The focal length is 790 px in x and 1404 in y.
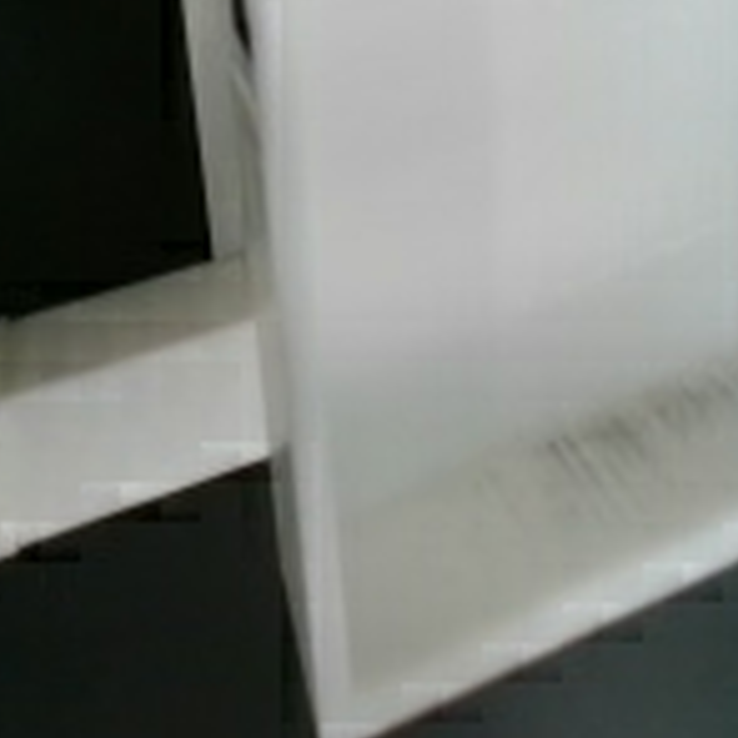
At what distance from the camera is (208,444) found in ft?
0.595

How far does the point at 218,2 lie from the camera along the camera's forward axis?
0.628 feet

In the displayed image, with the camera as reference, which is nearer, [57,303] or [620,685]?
[57,303]

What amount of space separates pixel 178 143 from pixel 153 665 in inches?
3.31

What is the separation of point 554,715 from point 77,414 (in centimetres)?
17.1

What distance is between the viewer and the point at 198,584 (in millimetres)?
220

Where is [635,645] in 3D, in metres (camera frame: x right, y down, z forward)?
(0.090, 0.053, 0.272)

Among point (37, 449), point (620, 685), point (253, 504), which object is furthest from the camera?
point (620, 685)

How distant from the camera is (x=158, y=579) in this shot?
0.216 metres

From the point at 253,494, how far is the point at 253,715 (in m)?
0.042

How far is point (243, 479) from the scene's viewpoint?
0.713 feet

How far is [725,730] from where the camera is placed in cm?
29.4

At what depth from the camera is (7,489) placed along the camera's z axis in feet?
0.558

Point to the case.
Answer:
(539, 283)

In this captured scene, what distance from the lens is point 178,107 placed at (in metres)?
0.193

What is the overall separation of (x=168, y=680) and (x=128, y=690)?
11 millimetres

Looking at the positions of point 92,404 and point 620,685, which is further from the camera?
point 620,685

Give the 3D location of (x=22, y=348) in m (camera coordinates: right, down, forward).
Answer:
(-0.080, -0.003, 0.181)
